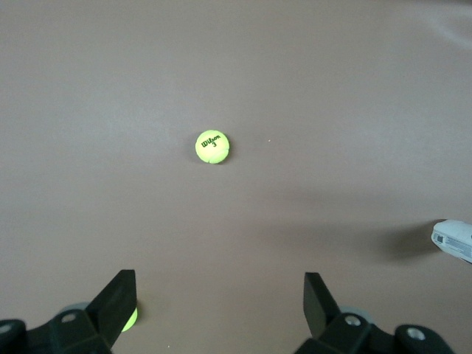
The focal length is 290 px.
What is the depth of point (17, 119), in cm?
62.4
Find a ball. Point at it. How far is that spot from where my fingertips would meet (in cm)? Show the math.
Where the fingertips would meet: pixel (220, 288), depth ≈ 16.4 cm
Ball: pixel (212, 145), depth ≈ 56.5 cm
Forward = object depth − fingertip depth = 56.5 − 16.4 = 40.1 cm
Right of the fingertips ≈ -4.2 cm
Down from the fingertips ≈ -13.0 cm
Distance = √(forward² + right² + down²) = √(40.1² + (-4.2)² + (-13.0)²) = 42.4 cm
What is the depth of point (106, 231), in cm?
64.6
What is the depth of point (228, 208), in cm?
64.1
